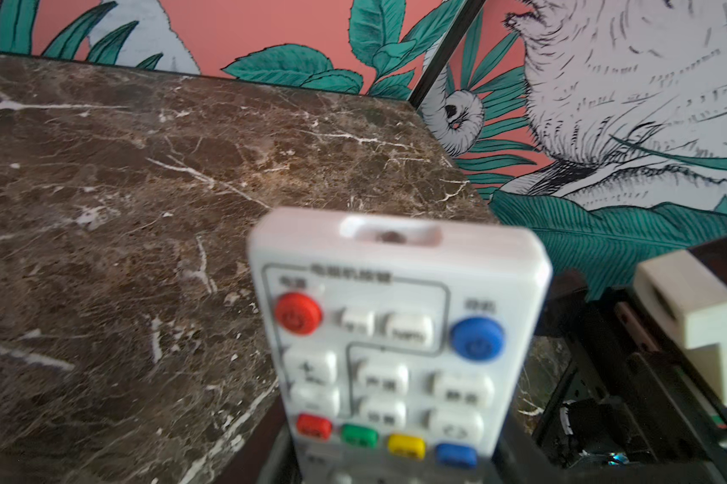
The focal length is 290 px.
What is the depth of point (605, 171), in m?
0.61
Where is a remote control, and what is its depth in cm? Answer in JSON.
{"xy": [401, 305], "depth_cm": 4.7}
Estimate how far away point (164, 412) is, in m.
0.25
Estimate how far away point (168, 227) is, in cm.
33.0
